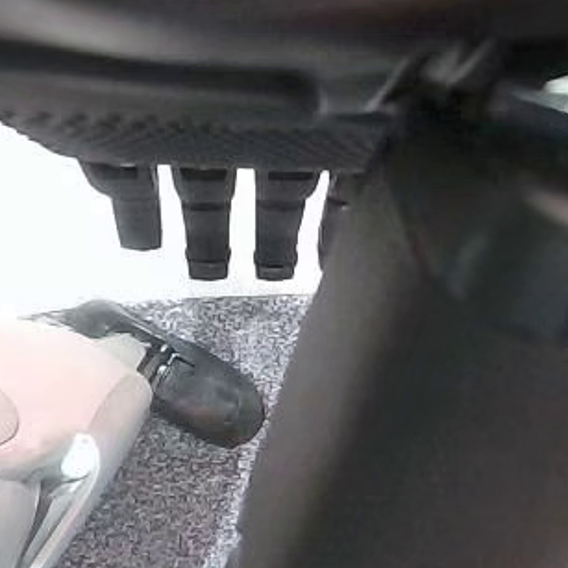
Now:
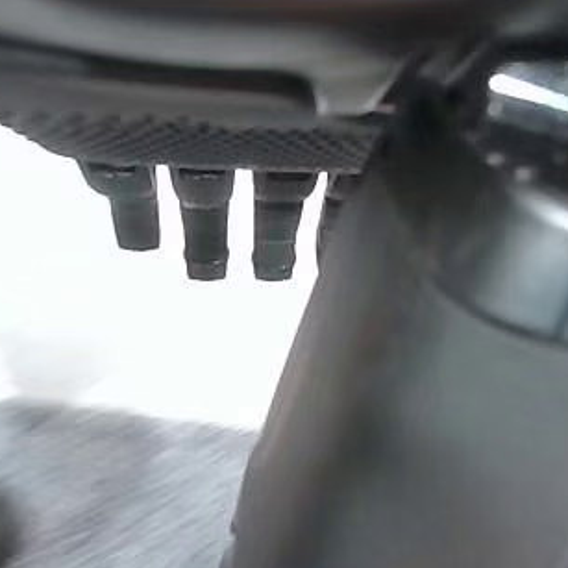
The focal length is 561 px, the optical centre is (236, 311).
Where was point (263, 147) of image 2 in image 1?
on the gripper
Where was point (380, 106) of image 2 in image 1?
on the gripper
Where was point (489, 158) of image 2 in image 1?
on the gripper
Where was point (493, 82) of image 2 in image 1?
moved
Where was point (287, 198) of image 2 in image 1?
on the gripper
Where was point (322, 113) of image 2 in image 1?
on the gripper
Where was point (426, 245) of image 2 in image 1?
on the gripper
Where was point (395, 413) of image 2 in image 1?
on the gripper
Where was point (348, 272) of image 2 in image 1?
on the gripper
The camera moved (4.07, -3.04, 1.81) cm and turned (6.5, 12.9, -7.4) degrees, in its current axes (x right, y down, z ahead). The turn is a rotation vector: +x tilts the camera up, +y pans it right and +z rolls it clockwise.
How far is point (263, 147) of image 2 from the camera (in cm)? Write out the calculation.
Match in image 1: it moves with the camera, so can't triangulate
Depth ≈ 7.3 cm
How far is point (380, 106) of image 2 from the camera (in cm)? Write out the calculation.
Match in image 1: it moves with the camera, so can't triangulate
Depth ≈ 5.6 cm
